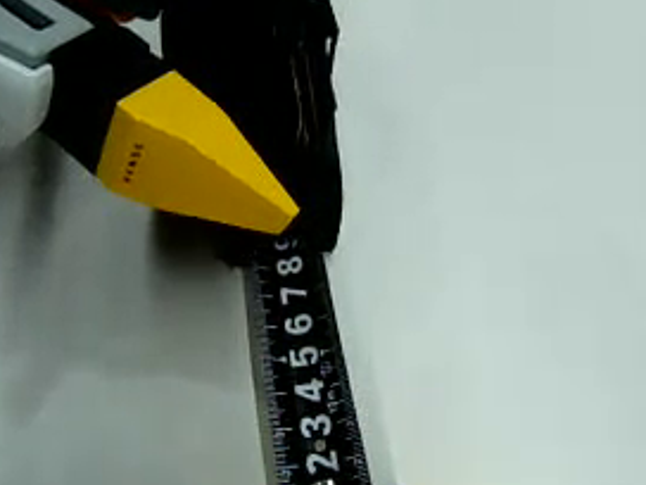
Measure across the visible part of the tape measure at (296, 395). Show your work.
Actual size ≈ 2.3 cm
Endpoints: (259, 403), (350, 385)
Size in the image = √((350 - 259)² + (403 - 385)²) = 93 px
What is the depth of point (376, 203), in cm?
17.7
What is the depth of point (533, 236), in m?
0.167
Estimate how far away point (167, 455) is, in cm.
13.5
